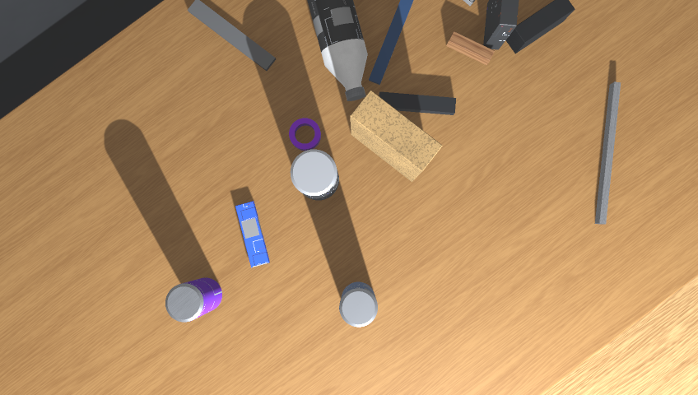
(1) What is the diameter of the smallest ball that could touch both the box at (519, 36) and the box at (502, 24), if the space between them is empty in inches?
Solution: Roughly 0.3 inches
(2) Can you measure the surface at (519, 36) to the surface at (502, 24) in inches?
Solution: Roughly 2.9 inches
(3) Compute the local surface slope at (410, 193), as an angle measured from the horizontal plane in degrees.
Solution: Roughly 0 deg
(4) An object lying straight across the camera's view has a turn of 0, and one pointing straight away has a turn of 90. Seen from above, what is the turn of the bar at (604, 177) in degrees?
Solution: Roughly 83 deg
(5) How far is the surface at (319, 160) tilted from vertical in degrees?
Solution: Roughly 90 deg
